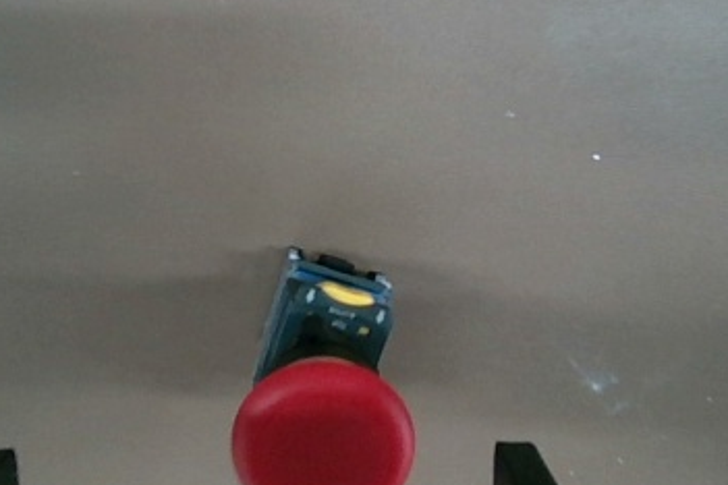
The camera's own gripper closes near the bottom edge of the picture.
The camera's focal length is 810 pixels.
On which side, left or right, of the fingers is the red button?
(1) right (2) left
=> (1)
